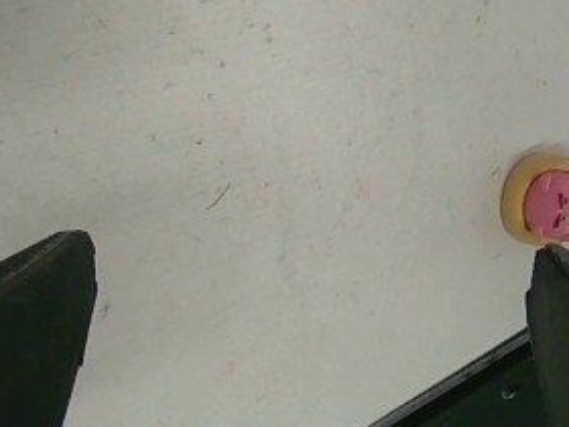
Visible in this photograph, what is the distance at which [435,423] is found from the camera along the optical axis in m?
0.44

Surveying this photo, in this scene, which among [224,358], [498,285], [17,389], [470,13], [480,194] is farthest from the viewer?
[498,285]

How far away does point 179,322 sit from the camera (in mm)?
322

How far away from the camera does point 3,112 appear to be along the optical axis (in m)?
0.26

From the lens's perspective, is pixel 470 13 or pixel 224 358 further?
pixel 470 13

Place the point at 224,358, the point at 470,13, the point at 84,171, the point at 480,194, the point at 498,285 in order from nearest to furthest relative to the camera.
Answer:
the point at 84,171
the point at 224,358
the point at 470,13
the point at 480,194
the point at 498,285

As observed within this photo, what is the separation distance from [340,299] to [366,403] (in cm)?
6.3

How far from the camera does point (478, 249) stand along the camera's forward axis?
0.43 m

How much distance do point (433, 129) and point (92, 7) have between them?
186 millimetres

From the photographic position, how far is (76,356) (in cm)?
14.7

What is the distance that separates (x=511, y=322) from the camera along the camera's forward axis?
470mm

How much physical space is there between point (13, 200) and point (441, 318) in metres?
0.24

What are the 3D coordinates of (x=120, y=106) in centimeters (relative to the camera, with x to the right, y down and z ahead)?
(-5.8, -3.8, 28.6)

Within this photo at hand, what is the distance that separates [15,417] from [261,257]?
0.22m

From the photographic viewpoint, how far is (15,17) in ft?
0.84

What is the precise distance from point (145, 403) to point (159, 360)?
0.68 inches

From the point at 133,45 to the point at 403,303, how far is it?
0.20m

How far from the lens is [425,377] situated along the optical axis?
42.9 centimetres

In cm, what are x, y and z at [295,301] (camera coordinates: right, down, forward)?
(0.5, 3.9, 35.8)

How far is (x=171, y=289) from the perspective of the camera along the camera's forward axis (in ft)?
1.03

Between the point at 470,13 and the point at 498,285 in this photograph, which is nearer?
the point at 470,13

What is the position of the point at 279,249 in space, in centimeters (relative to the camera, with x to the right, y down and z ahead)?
(-0.2, 1.5, 34.6)
